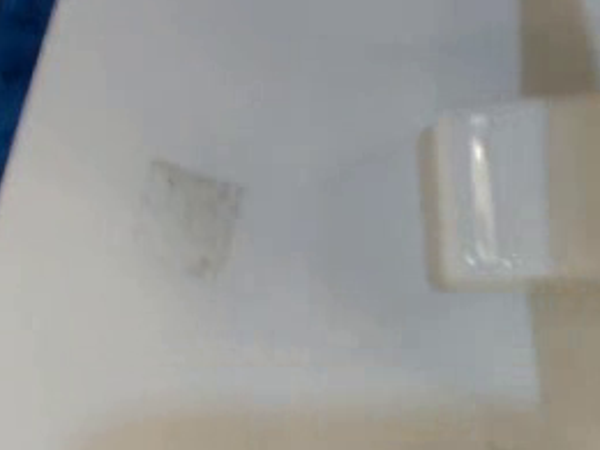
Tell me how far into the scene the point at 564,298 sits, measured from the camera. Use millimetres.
248 millimetres
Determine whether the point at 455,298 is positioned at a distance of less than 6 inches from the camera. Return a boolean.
false
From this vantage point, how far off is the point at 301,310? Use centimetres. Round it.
26 centimetres
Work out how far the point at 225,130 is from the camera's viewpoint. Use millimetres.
269 millimetres
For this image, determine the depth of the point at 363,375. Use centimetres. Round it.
26 centimetres
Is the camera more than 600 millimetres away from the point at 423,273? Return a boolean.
false
